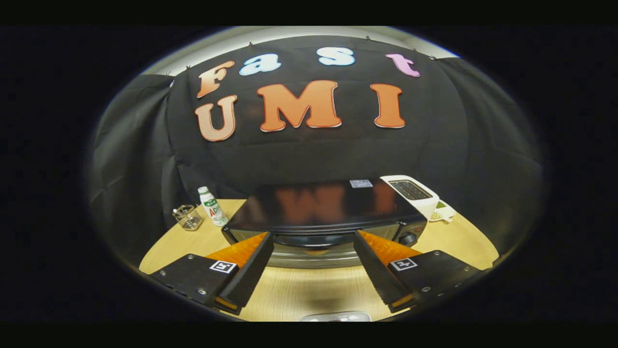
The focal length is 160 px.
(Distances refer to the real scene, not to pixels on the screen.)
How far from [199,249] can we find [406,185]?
723 mm

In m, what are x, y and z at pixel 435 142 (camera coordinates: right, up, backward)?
(0.733, 0.259, -0.711)

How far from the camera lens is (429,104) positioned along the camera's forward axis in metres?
0.621

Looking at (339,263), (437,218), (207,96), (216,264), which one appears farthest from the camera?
(207,96)

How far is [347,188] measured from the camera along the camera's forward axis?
36.6cm

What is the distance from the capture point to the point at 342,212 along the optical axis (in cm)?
26.4

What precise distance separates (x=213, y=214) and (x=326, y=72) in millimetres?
889

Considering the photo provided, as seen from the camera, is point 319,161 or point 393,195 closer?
point 393,195

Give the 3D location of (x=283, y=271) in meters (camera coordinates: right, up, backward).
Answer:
(-0.071, -0.249, -0.311)

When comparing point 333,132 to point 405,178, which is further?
point 333,132

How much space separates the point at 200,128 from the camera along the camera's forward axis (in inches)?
29.84

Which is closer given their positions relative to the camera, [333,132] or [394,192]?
[394,192]

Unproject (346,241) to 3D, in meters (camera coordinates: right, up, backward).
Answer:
(0.050, -0.103, -0.213)

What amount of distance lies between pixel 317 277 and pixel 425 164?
895 mm

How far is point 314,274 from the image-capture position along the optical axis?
11.96 inches

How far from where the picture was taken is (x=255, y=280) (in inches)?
3.38

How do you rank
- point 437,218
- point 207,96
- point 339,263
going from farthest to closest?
point 207,96, point 437,218, point 339,263

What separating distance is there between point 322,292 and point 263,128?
82.3 centimetres

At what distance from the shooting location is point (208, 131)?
767 mm

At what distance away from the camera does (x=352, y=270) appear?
303 mm

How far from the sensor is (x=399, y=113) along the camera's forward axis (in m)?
0.677

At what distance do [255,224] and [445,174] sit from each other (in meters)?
1.128

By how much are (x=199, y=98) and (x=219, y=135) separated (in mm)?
363
